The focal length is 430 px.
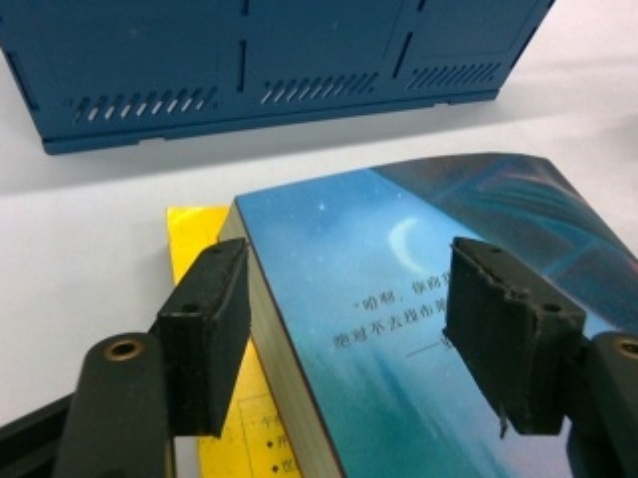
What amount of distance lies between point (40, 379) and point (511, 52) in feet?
0.887

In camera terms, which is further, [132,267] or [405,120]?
[405,120]

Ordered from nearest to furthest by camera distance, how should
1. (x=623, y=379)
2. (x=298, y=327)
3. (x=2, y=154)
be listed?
(x=623, y=379), (x=298, y=327), (x=2, y=154)

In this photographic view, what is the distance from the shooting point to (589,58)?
0.332 meters

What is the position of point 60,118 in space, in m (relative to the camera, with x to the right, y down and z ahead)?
(-0.105, -0.049, 0.173)

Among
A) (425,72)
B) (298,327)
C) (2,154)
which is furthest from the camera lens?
(425,72)

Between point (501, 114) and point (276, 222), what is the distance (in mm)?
190

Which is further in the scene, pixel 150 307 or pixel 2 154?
pixel 2 154

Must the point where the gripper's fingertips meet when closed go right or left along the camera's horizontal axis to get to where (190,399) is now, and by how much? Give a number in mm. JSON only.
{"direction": "left", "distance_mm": 29}

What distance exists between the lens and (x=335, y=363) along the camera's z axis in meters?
0.117

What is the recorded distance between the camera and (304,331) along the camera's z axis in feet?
0.396

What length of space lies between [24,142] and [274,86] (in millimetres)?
110

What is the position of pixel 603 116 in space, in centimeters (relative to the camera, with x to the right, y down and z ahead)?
(18.9, -8.2, 28.7)

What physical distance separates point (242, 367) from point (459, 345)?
6.6 cm

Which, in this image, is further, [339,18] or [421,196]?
[339,18]

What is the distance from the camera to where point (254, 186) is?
19.3cm

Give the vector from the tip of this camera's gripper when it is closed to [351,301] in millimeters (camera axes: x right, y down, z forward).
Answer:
(1, 11, 15)

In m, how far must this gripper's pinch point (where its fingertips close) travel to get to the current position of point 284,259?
0.026

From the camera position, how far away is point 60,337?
5.50 inches

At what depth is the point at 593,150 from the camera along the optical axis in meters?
0.262

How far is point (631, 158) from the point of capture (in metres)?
0.266

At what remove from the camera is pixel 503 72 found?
0.256 metres

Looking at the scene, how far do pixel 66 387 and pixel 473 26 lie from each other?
235 millimetres

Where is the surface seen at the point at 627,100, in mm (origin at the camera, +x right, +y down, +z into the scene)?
(218, -98, 306)

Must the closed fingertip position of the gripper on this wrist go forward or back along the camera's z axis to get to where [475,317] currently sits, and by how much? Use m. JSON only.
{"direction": "back", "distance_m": 0.027}

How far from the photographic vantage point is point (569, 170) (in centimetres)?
24.6

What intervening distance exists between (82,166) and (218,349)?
0.484 ft
